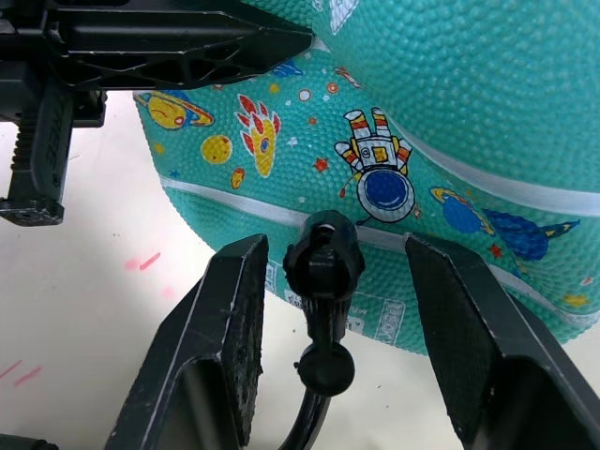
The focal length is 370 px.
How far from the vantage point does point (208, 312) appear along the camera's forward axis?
0.212 feet

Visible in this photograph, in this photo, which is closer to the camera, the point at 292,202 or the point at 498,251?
the point at 498,251

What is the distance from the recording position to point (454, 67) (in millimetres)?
68

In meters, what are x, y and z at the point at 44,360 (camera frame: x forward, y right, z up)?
(0.217, -0.153, -0.083)

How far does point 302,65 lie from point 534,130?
3.21 inches

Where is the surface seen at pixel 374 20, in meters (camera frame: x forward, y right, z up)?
(0.075, 0.015, 0.041)

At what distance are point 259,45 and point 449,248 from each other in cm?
8.4

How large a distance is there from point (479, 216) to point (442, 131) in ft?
0.098

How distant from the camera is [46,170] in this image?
0.107 m

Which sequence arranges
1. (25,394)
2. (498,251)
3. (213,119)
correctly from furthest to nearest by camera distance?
(25,394) > (213,119) > (498,251)

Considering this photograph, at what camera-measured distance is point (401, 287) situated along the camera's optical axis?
0.113 m

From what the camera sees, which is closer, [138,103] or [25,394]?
[138,103]

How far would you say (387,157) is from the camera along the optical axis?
0.113 meters

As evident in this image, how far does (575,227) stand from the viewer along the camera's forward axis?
7.3cm

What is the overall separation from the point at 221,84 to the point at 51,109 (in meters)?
0.054

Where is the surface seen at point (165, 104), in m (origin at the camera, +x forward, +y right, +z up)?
(0.138, -0.051, 0.044)

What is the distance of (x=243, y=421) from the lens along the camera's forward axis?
0.067 meters

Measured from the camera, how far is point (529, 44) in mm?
62

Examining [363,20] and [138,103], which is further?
[138,103]

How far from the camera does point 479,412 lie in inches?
2.47

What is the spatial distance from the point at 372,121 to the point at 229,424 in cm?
9.2

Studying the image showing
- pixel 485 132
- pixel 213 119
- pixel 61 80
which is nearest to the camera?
pixel 485 132

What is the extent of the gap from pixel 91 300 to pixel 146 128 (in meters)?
0.135
